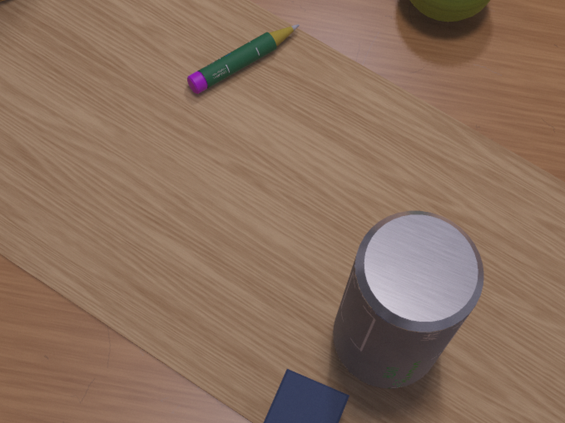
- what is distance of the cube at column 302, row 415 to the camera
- Depth: 0.555 m.
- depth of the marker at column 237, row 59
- It's roughly 0.677 m from the lens.
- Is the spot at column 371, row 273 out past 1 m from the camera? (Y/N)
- N
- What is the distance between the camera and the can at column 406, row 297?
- Maybe 0.498 m.
